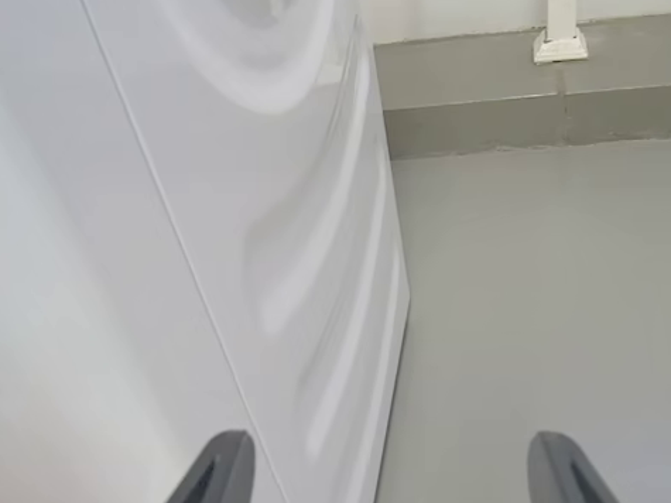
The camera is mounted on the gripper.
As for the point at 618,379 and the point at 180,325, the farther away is the point at 618,379.
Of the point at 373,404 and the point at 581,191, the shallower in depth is the point at 373,404.
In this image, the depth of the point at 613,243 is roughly seventy-three centimetres.
